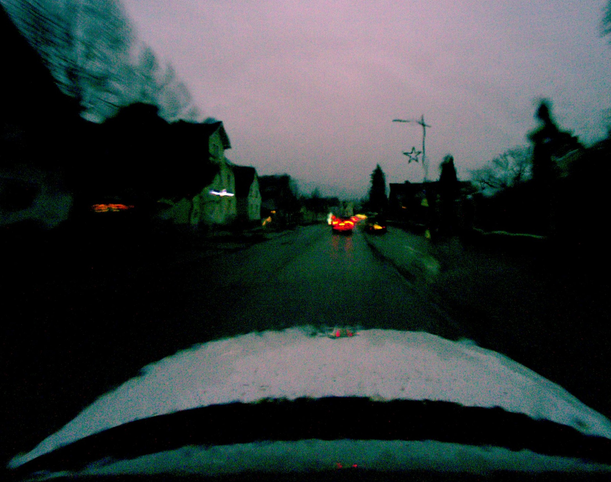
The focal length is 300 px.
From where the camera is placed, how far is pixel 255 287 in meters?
6.90

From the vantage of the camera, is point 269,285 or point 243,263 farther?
point 243,263

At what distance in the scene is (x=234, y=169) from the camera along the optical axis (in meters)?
42.6

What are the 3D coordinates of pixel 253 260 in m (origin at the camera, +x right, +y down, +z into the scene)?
(-1.88, 0.66, 11.15)

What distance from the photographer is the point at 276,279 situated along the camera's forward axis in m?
7.75

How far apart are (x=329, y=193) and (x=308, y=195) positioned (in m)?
22.8

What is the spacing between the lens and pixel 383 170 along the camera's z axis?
59.1m

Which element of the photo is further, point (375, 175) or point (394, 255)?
point (375, 175)

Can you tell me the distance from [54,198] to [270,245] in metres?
11.5

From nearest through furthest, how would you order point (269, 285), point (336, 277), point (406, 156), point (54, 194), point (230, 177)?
point (269, 285) < point (336, 277) < point (54, 194) < point (406, 156) < point (230, 177)

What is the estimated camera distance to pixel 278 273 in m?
8.45

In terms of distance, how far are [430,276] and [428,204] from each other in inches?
593

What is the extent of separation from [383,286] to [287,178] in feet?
143

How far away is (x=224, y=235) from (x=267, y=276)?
18024mm

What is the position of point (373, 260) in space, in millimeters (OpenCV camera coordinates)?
(2388, 677, 10532)

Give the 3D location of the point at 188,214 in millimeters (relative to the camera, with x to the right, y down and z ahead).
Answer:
(-11852, -2690, 31513)

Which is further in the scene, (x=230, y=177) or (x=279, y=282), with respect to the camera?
(x=230, y=177)

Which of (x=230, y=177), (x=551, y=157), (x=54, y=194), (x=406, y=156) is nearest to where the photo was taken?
(x=551, y=157)

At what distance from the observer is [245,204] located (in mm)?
48121

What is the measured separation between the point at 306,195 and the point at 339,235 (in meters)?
43.8

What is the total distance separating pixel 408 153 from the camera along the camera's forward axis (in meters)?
20.8

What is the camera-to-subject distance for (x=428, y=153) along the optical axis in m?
20.4

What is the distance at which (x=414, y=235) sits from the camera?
68.7 feet
